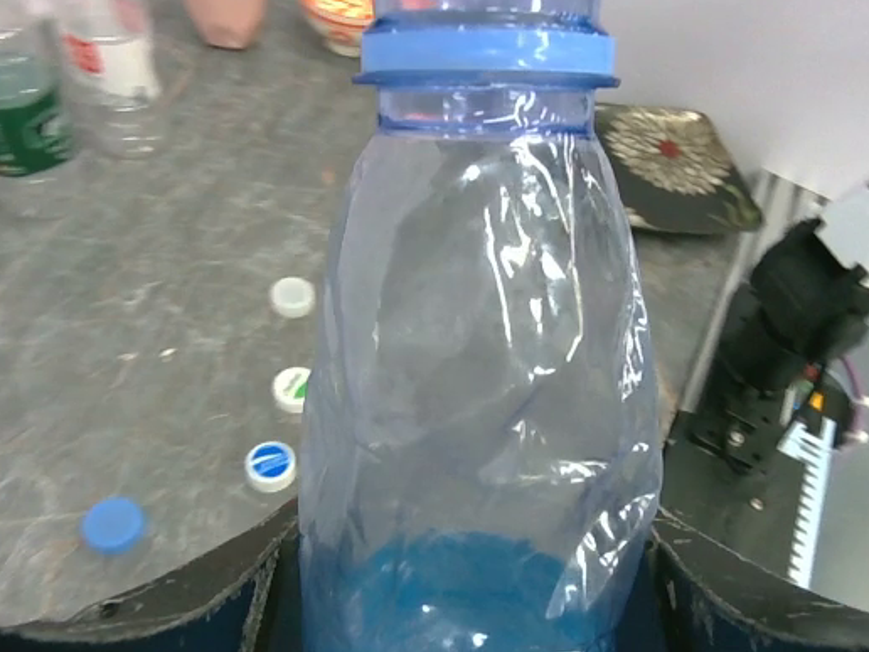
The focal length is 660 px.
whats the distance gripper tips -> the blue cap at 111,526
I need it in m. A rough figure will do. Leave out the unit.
0.33
